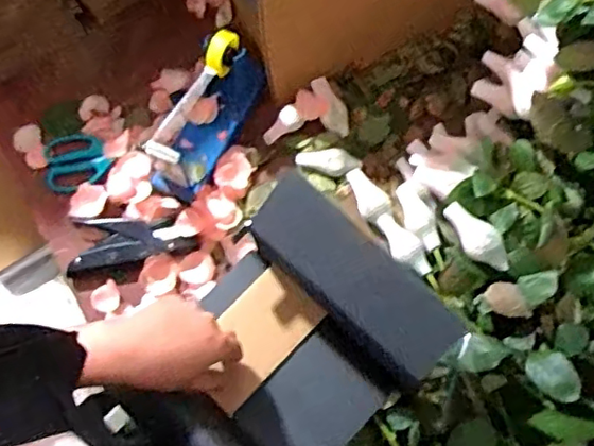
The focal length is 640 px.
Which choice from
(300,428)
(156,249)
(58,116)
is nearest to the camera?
(300,428)

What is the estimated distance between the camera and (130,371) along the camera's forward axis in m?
0.51

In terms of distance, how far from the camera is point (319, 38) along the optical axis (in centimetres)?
80.5

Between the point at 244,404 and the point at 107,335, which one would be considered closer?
the point at 107,335

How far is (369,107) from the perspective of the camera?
0.84m

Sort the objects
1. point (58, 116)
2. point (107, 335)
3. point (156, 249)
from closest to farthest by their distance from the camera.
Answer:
point (107, 335), point (156, 249), point (58, 116)

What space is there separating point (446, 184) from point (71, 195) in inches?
18.27

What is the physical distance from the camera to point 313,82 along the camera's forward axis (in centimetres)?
84.0

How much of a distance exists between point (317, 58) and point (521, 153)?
30.1cm

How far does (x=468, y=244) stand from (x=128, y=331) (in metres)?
0.34

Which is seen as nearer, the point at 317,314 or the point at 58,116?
the point at 317,314

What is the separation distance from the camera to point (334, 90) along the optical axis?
0.86m

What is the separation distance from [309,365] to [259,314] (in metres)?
0.07

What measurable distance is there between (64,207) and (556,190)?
1.913ft

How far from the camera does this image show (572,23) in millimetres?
513

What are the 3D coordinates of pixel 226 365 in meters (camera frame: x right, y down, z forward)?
(-0.070, 0.141, 0.634)

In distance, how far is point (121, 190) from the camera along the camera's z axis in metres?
0.80

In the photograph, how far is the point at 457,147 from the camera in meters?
0.71

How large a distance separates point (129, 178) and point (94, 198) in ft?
0.16

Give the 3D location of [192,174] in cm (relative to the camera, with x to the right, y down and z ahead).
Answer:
(-12.8, -5.9, 78.6)

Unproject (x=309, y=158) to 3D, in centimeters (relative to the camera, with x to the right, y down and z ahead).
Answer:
(1.6, -8.2, 81.0)

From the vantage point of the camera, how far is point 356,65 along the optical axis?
839mm

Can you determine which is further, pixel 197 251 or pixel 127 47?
pixel 127 47
